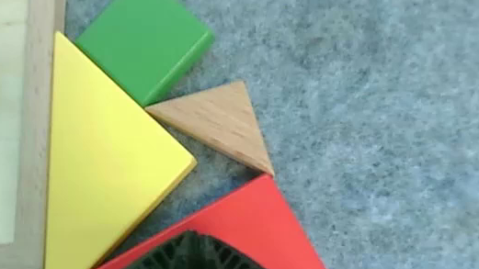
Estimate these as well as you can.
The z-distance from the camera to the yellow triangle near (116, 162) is 14 centimetres.
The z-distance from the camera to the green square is 14 centimetres.
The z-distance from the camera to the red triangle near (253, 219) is 13 centimetres.
